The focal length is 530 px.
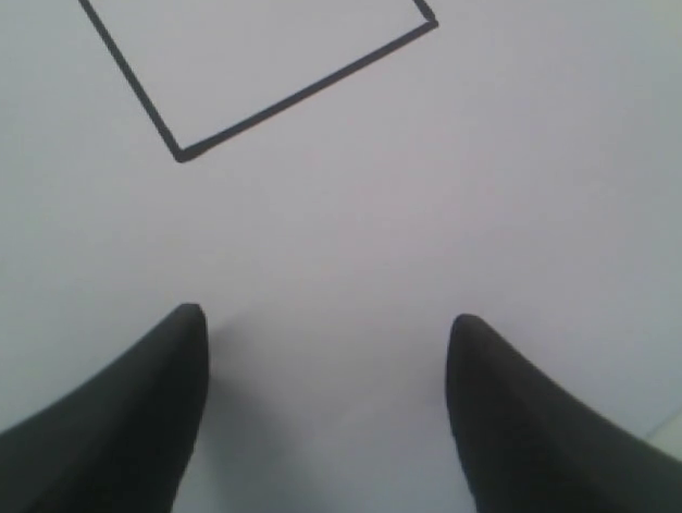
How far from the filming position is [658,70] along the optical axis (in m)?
0.17

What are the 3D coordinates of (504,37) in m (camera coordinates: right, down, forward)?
(0.052, -0.069, 0.169)

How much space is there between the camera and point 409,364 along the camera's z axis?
0.14 m

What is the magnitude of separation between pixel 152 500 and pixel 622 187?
0.479 ft

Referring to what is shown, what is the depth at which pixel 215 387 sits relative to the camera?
0.459ft

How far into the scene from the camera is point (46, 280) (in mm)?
143

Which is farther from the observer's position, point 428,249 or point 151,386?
point 428,249

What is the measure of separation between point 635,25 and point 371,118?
9.3 centimetres

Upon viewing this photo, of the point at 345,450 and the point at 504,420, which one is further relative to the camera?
the point at 345,450

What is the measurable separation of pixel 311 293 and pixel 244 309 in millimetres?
19

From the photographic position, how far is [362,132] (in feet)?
0.52

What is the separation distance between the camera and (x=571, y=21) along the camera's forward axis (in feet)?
0.56

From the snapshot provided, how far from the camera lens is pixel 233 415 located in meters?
0.14

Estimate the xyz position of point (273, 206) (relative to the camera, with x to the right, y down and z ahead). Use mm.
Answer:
(-19, -14, 152)

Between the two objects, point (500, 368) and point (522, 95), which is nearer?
point (500, 368)

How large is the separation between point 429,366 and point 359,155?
0.06m

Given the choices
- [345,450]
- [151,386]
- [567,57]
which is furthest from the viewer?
[567,57]

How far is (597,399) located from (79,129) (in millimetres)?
161

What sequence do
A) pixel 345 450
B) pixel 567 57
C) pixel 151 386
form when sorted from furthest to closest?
pixel 567 57, pixel 345 450, pixel 151 386

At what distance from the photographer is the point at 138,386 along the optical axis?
84 millimetres

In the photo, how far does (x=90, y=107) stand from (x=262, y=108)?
50 mm

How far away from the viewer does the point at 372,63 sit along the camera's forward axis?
16.4 centimetres

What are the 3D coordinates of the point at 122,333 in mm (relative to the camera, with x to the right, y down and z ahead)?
(-57, 20, 141)
